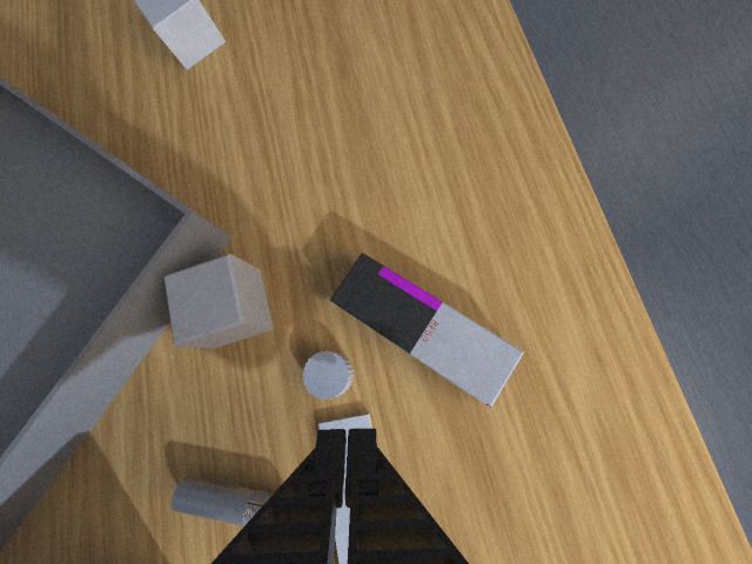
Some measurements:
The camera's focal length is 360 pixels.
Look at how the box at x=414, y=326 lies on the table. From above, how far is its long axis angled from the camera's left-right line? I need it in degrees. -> About 34 degrees
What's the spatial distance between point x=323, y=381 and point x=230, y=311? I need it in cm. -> About 5.1 centimetres
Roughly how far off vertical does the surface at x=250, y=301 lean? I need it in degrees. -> About 0 degrees
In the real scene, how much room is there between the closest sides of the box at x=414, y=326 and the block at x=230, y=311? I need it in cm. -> About 3.6 centimetres
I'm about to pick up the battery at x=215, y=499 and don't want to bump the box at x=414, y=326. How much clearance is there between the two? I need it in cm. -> About 8.3 centimetres
